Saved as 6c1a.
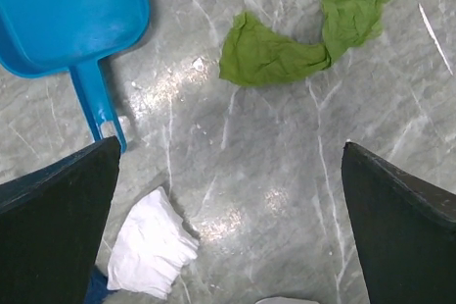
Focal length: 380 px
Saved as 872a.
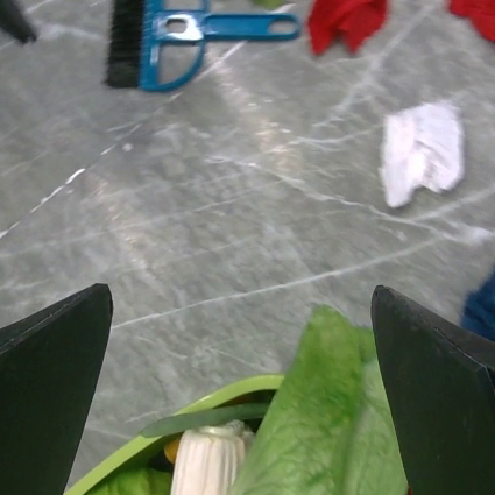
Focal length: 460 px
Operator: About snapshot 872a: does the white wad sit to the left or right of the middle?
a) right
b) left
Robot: a
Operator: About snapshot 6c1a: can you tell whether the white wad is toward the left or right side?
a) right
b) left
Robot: b
